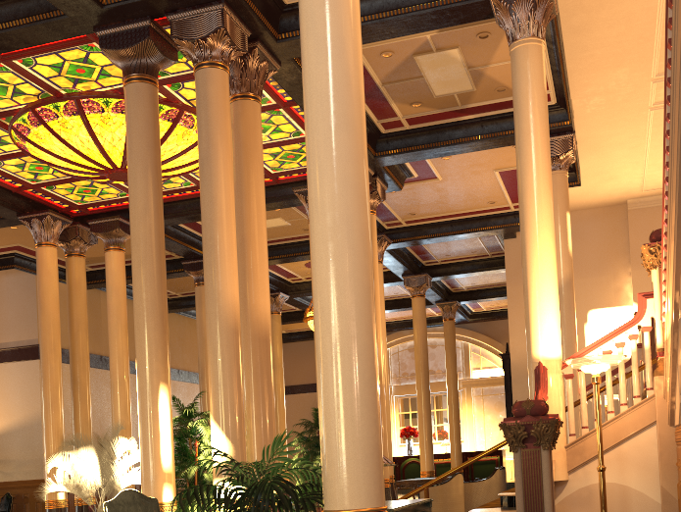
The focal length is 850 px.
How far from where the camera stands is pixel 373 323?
15.8 ft

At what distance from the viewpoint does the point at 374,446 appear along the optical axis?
4610 millimetres

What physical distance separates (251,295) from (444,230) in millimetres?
9432

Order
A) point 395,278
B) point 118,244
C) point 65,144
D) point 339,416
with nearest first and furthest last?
point 339,416, point 65,144, point 118,244, point 395,278

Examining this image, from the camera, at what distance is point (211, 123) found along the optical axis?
927 cm

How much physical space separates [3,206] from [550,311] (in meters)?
10.3

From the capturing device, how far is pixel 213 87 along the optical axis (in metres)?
9.37

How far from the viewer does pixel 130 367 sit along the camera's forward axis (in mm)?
22798

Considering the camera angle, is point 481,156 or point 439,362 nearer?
point 481,156

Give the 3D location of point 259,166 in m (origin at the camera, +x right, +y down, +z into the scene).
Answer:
(-0.92, -0.96, 10.06)

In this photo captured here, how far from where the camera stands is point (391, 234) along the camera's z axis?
18.8m

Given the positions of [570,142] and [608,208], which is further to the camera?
[608,208]

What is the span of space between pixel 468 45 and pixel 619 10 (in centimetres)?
180

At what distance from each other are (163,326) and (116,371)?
22.5ft

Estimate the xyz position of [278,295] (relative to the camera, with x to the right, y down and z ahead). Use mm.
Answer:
(-1614, 1064, 22888)

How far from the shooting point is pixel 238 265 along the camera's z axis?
981cm

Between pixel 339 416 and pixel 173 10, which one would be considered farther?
pixel 173 10

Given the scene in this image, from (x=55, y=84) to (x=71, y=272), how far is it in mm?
5343

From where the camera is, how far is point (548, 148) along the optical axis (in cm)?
905

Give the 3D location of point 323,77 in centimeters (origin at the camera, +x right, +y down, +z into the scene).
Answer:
(-10, -96, 506)

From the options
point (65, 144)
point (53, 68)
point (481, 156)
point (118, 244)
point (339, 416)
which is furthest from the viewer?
point (118, 244)

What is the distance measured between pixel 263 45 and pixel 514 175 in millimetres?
6977

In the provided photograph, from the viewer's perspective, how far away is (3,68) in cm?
1113
